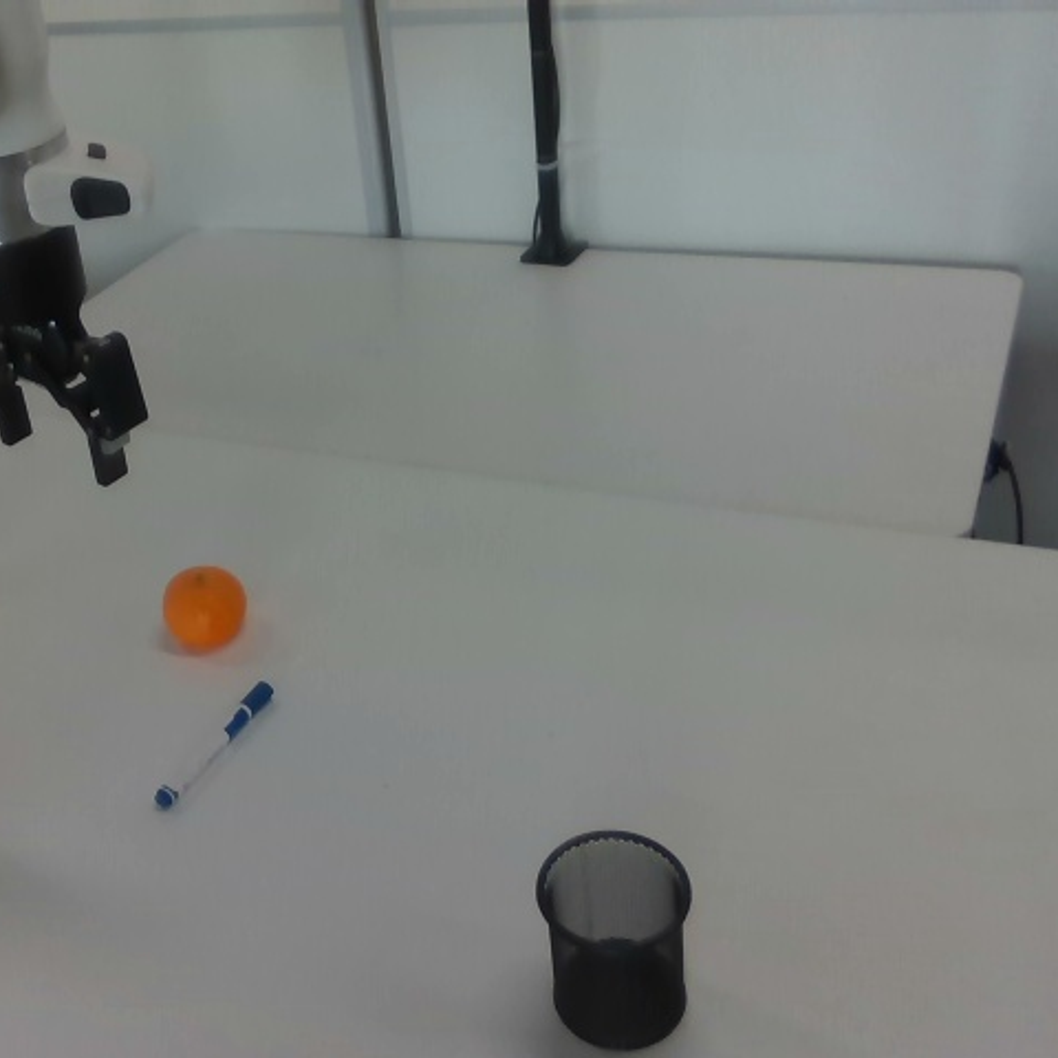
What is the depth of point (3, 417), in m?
0.886
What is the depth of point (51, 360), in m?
0.810
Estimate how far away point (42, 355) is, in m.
0.812
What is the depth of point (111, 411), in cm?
80.0
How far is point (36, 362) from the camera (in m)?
0.808
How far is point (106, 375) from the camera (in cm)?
79.2
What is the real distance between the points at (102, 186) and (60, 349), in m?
0.105
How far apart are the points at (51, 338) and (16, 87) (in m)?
0.149
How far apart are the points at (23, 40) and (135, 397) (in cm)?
21.2
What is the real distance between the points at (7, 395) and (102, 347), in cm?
12.8
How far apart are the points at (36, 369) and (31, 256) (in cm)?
7.6
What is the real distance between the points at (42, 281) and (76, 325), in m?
0.038
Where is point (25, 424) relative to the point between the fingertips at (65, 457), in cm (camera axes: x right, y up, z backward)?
-3.2, 2.3, -2.2
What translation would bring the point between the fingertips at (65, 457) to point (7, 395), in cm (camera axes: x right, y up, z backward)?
-3.8, 4.1, -0.2
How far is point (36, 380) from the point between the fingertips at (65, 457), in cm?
6.7
